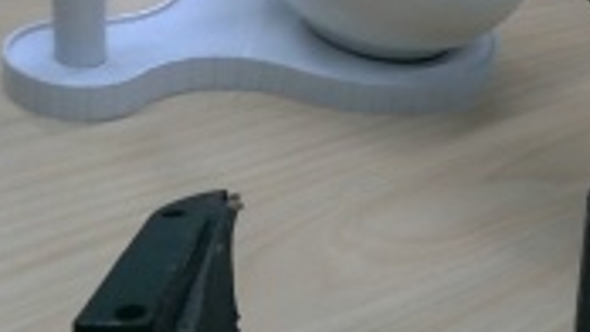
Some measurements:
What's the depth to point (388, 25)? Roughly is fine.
32 centimetres
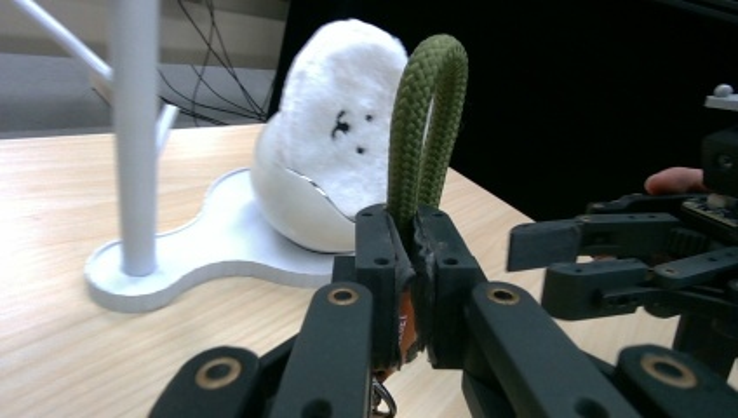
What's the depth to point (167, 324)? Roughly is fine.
24 centimetres
